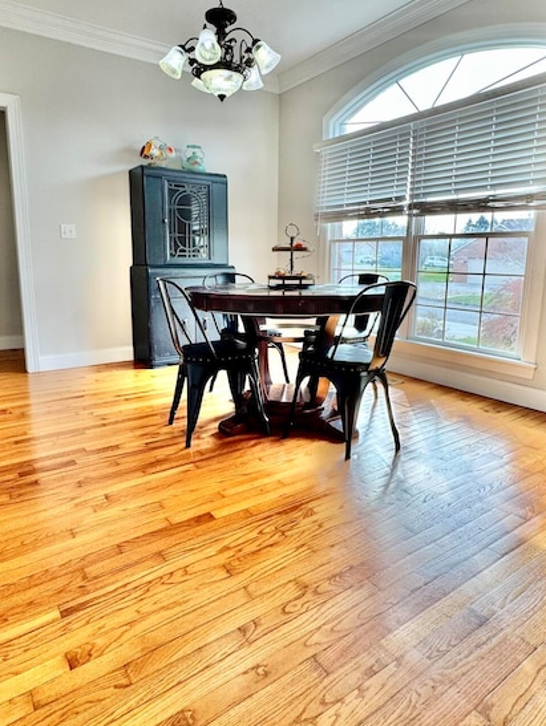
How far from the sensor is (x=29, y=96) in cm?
329

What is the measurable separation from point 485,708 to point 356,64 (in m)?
4.27

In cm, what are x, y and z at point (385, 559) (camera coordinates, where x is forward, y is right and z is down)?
(151, 36, 63)

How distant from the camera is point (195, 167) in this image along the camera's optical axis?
3909 millimetres

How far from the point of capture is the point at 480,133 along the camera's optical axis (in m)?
2.95

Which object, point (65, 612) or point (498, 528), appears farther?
point (498, 528)

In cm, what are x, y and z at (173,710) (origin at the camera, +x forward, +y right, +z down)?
(103, -22, 75)

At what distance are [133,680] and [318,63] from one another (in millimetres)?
4641

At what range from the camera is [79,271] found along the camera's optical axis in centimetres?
379

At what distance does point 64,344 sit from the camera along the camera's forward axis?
3839 mm

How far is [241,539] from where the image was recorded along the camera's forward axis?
62.5 inches

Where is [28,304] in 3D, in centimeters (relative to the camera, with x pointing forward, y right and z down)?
(361, -207, -51)

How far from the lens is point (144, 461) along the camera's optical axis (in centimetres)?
215

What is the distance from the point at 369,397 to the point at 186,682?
231cm

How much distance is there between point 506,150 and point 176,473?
2841 millimetres

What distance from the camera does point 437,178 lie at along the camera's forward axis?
3.23 m

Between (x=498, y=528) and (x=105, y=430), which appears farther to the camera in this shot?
(x=105, y=430)

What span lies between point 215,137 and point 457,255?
2.60 m

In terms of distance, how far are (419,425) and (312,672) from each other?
5.72ft

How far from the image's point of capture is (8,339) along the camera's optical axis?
4.77 metres

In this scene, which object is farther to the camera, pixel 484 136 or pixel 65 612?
pixel 484 136

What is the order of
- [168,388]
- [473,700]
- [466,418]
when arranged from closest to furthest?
1. [473,700]
2. [466,418]
3. [168,388]

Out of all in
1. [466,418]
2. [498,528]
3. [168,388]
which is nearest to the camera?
[498,528]
